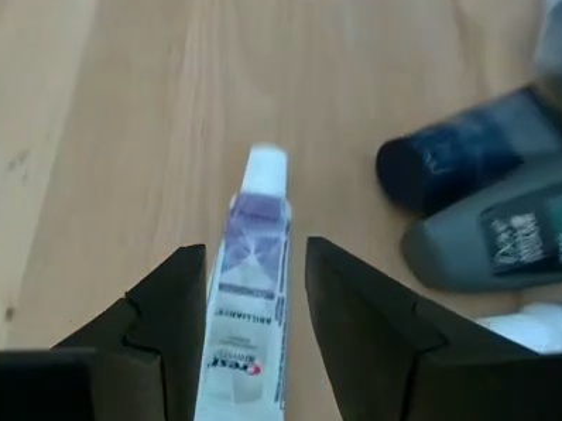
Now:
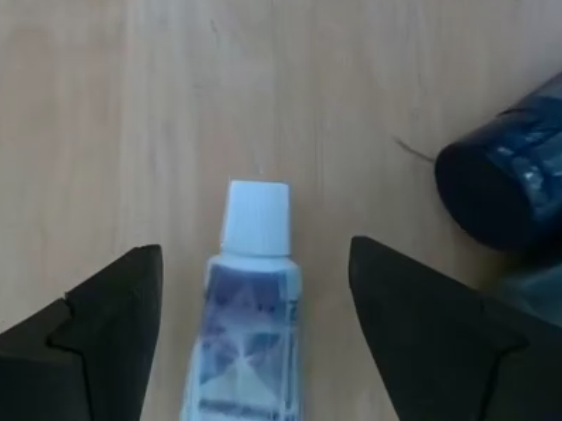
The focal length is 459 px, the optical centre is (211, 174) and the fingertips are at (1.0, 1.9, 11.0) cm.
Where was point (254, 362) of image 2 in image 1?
[260, 258]
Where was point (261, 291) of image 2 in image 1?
[268, 209]
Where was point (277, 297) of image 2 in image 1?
[279, 214]
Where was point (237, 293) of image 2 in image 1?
[253, 210]
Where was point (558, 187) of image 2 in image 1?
[444, 165]
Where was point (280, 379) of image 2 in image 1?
[277, 270]
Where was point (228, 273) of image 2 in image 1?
[247, 197]
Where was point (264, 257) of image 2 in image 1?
[270, 192]
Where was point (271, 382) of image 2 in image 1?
[271, 272]
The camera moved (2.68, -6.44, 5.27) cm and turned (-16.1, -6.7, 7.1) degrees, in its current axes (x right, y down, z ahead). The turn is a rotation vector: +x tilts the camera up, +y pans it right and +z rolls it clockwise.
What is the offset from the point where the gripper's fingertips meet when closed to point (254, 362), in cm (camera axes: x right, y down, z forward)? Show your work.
Same point in image 1: (260, 258)
Lens distortion: small
With the camera's turn undone = (260, 258) rotated by (16.1, 6.7, -7.1) degrees = (317, 118)
Disparity in y = 118 - 362 = -244 px
Pixels from centre = 118 - 174 = -56 px
Depth = (focal length * move down - pixels from centre * move ahead) / disparity = (459 * (-6.44) - (-56) * 5.27) / (-244) = (-2955.96 - (-295.12)) / (-244) = -2660.84 / (-244) = 10.9 cm
Right of the camera = (x - centre x) * depth / focal length = (254 - 211) * 10.9 / 459 = 1.0 cm
Down from the camera = (y - centre y) * depth / focal length = (362 - 174) * 10.9 / 459 = 4.5 cm
Offset = (right, down, depth) - fingertips = (1.0, 4.5, 10.9) - (1.0, 1.9, 11.0) = (0.0, 2.6, -0.1) cm
Is that point where the fingertips would close? no
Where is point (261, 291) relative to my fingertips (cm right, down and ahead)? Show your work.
Same point in image 1: (268, 209)
Lens distortion: small
With the camera's turn undone = (268, 209) rotated by (16.1, 6.7, -7.1) degrees = (321, 67)
Disparity in y = 67 - 291 = -224 px
Pixels from centre = 67 - 174 = -107 px
Depth = (focal length * move down - pixels from centre * move ahead) / disparity = (459 * (-6.44) - (-107) * 5.27) / (-224) = (-2955.96 - (-563.89)) / (-224) = -2392.07 / (-224) = 10.7 cm
Right of the camera = (x - centre x) * depth / focal length = (261 - 211) * 10.7 / 459 = 1.2 cm
Down from the camera = (y - centre y) * depth / focal length = (291 - 174) * 10.7 / 459 = 2.7 cm
Offset = (right, down, depth) - fingertips = (1.2, 2.7, 10.7) - (1.0, 1.9, 11.0) = (0.2, 0.8, -0.3) cm
Is that point where the fingertips would close? yes
